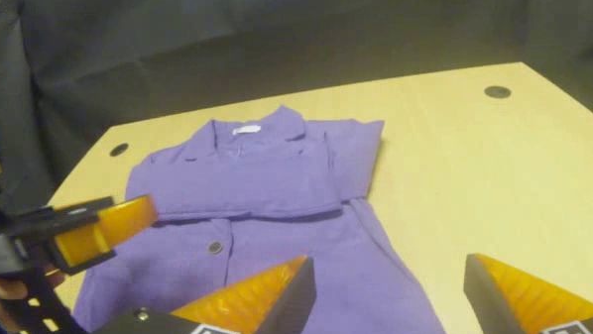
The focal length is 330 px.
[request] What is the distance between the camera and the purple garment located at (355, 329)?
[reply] 241 mm
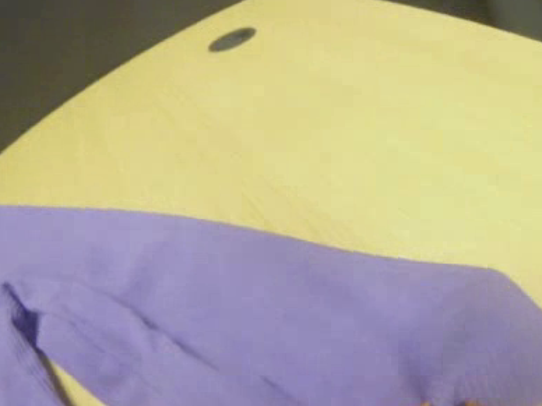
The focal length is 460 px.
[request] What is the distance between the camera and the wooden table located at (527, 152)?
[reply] 209 mm
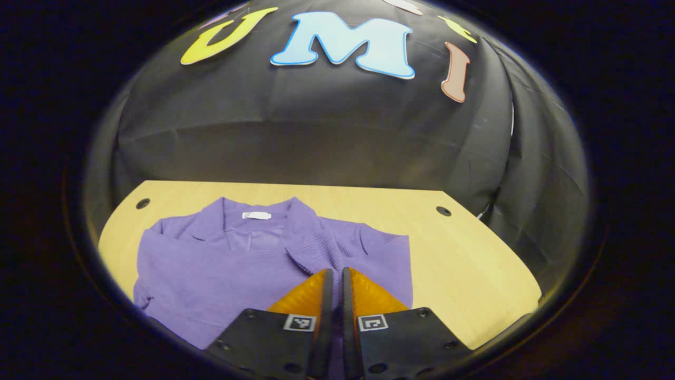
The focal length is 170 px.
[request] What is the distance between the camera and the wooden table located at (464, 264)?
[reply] 235 mm
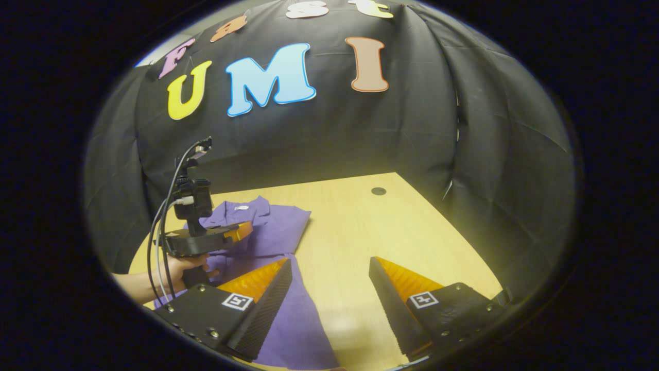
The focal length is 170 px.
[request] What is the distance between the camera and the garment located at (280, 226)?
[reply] 405 mm
